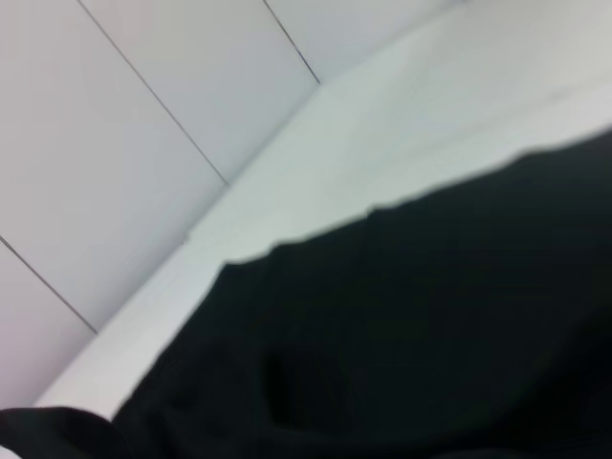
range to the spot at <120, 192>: 105.5 cm
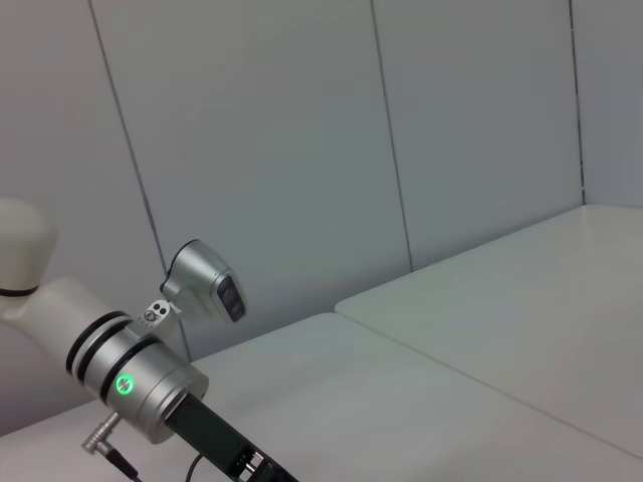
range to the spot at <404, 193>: 100.5 cm
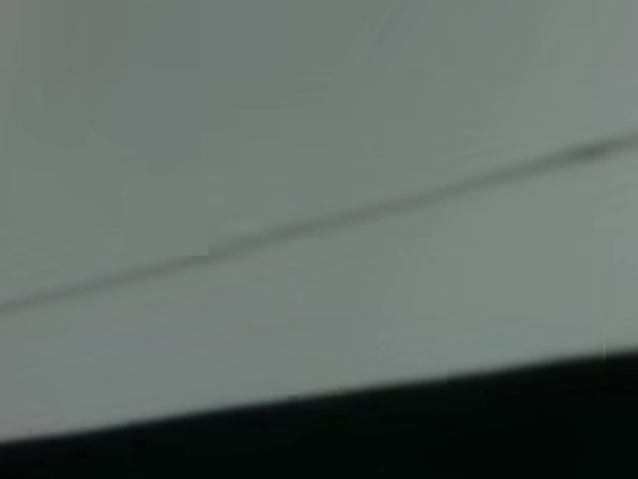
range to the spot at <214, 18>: 61.7 cm
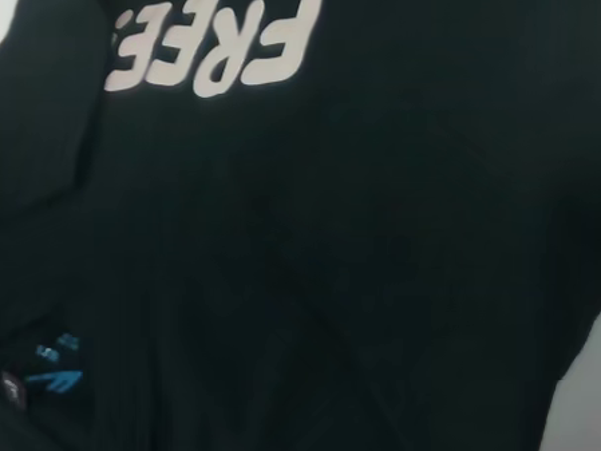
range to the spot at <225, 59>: 37.7 cm
